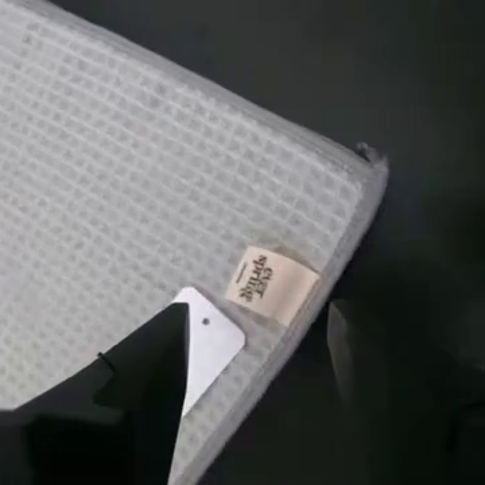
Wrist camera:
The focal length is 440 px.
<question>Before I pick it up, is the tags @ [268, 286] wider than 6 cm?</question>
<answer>nope</answer>
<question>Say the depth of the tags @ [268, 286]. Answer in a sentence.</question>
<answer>The z-distance from the camera to the tags @ [268, 286] is 17.8 cm.</answer>
